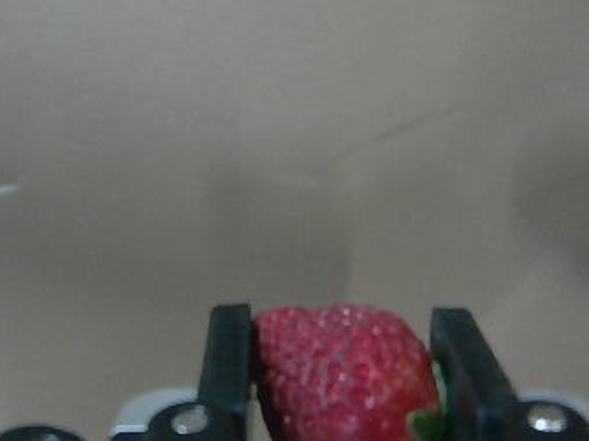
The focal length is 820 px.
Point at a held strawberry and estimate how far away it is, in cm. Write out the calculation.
Location: (345, 396)
Edge pixels: (262, 407), (443, 399)
Size in the image = sqrt((443 - 262)**2 + (407 - 399)**2) = 181 px
Actual size ~ 3.1 cm
Distance from the camera = focal length * actual size / size in the image = 820 * 3.1 / 181 = 14.0 cm
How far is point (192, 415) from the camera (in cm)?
11.5
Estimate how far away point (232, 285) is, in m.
0.169
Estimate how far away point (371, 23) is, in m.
0.150
